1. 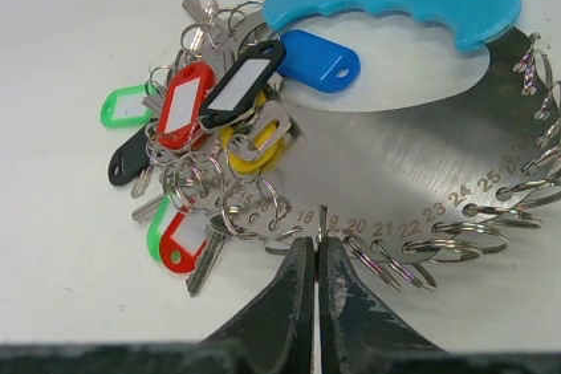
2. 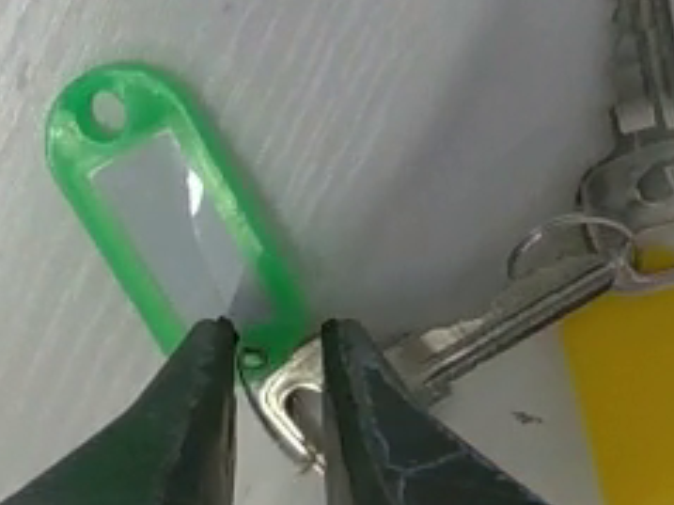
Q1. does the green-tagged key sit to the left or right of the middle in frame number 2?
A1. Left.

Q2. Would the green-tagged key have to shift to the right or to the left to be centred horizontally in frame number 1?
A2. Right.

